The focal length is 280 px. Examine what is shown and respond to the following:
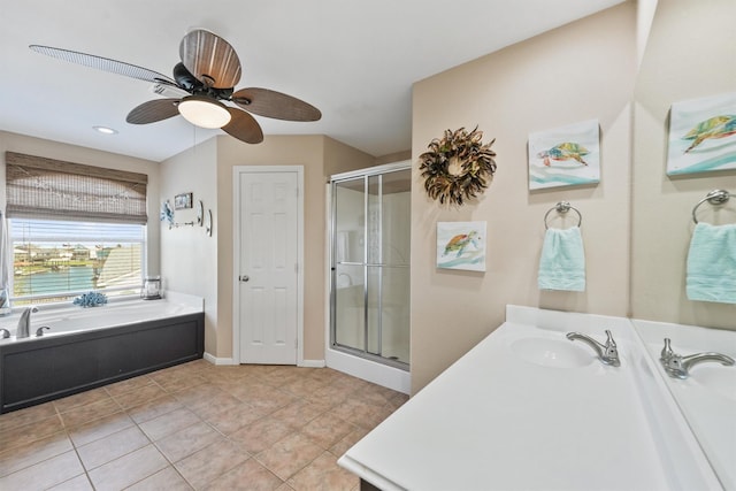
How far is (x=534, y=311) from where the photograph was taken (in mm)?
1561

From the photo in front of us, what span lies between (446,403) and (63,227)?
453cm

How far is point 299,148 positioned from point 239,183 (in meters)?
0.74

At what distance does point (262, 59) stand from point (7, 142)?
3.20m

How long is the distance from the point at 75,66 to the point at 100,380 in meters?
2.56

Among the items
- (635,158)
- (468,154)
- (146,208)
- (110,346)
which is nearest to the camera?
(635,158)

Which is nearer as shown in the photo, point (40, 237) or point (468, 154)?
point (468, 154)

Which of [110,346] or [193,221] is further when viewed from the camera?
[193,221]

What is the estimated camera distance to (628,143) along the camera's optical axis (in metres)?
1.34

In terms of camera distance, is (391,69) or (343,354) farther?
(343,354)

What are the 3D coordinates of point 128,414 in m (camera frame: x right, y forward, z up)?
(-1.82, 2.16, -1.28)

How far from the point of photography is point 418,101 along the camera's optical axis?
2.06m

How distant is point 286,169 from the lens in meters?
3.04

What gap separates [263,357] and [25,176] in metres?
3.14

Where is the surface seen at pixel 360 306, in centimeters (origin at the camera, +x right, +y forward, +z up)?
(-8, 306, -66)

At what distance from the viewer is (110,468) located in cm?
163

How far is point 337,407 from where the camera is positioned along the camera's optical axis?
226 centimetres

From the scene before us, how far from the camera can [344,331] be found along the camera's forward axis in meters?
3.08

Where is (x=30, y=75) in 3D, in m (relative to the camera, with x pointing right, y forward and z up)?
(-2.33, 1.96, 1.18)

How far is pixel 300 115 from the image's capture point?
173 centimetres

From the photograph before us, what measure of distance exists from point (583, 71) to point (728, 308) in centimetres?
134

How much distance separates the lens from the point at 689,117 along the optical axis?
31.1 inches

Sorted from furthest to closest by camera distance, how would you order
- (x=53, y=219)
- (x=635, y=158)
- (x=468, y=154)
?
(x=53, y=219) > (x=468, y=154) > (x=635, y=158)
